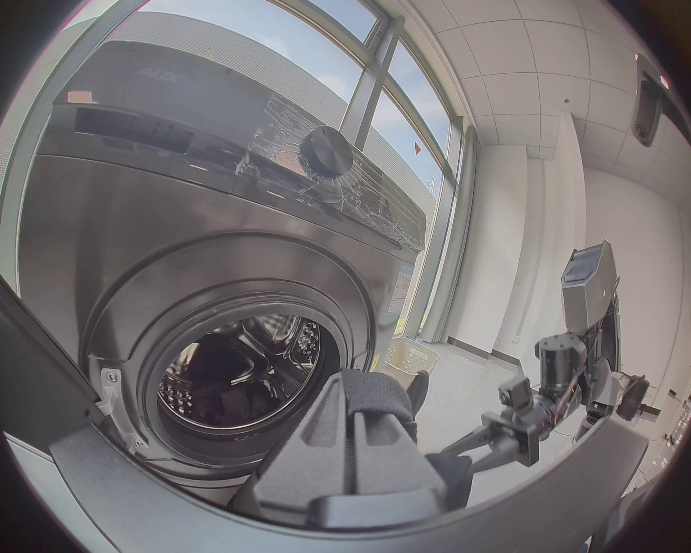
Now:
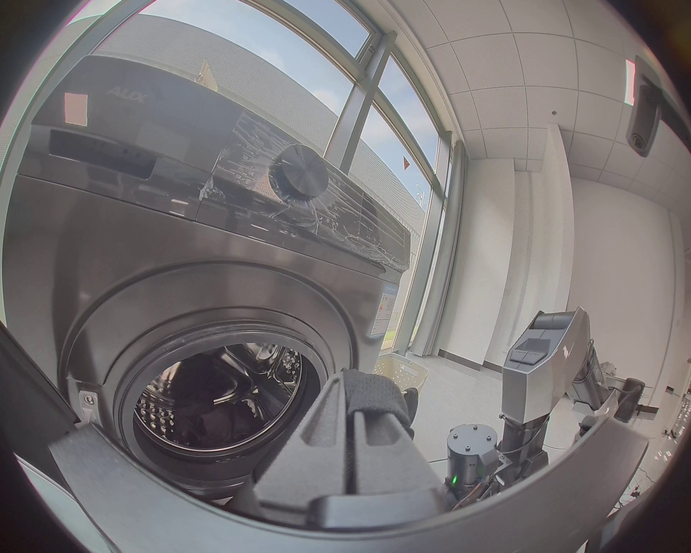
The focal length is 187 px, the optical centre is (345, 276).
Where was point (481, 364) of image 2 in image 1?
[489, 353]
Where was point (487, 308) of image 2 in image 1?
[497, 297]
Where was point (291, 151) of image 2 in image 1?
[319, 131]
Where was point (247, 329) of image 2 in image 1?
[275, 300]
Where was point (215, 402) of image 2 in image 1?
[232, 383]
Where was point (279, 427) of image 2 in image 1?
[296, 404]
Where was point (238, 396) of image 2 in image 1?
[254, 376]
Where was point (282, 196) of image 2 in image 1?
[311, 173]
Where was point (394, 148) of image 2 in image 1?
[404, 134]
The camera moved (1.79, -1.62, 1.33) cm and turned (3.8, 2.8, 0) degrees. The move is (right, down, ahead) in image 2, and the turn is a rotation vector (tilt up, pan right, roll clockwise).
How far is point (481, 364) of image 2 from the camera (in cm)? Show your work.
Match in image 1: (489, 353)
Lens distortion: too large to triangulate
Estimated depth ≈ 182.1 cm
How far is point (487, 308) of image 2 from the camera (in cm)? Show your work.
Match in image 1: (497, 297)
Lens distortion: too large to triangulate
Estimated depth ≈ 186.9 cm
